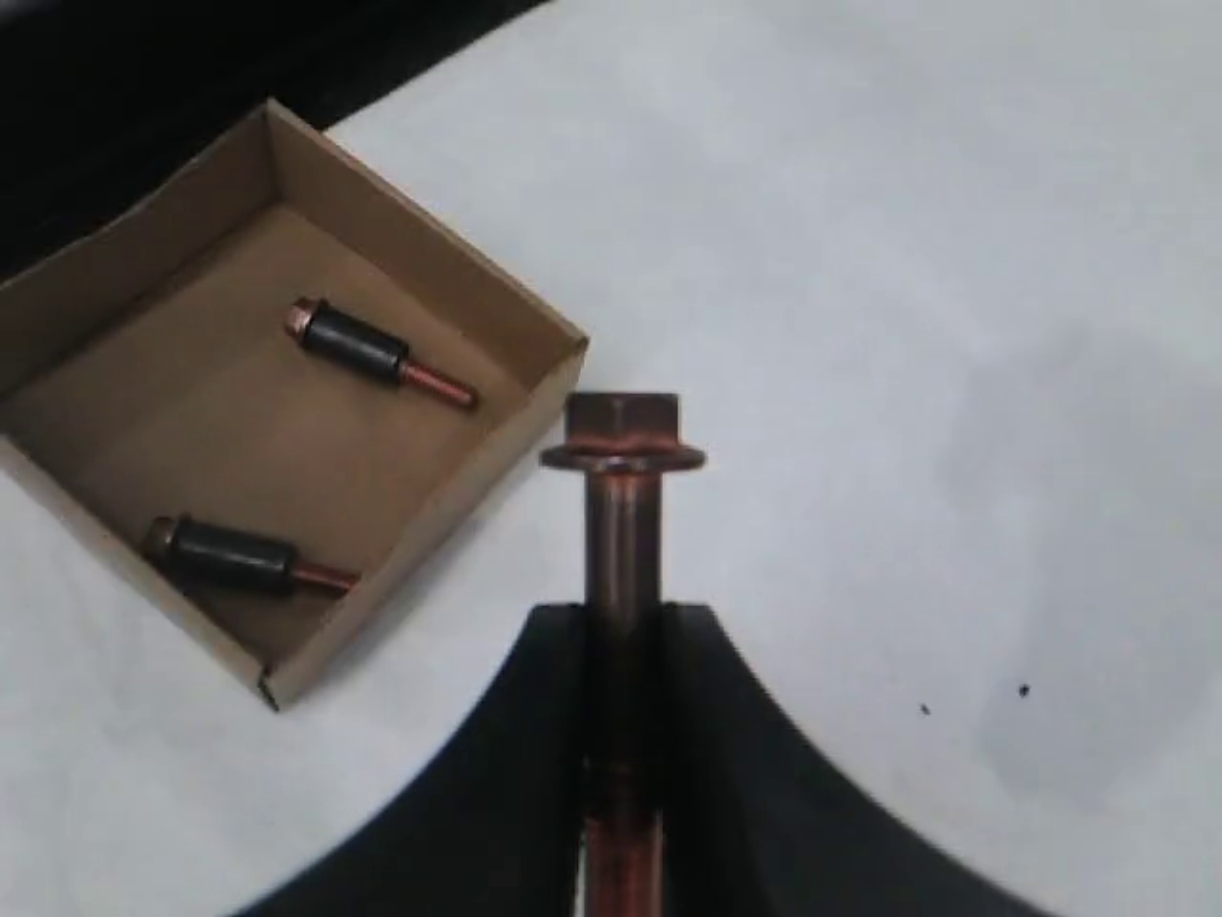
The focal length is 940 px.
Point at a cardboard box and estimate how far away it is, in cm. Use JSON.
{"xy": [159, 392], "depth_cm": 33.3}
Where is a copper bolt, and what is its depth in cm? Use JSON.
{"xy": [621, 438], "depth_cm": 10.7}
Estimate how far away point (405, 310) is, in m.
0.368
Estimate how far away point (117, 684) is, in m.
0.290
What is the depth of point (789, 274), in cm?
41.3
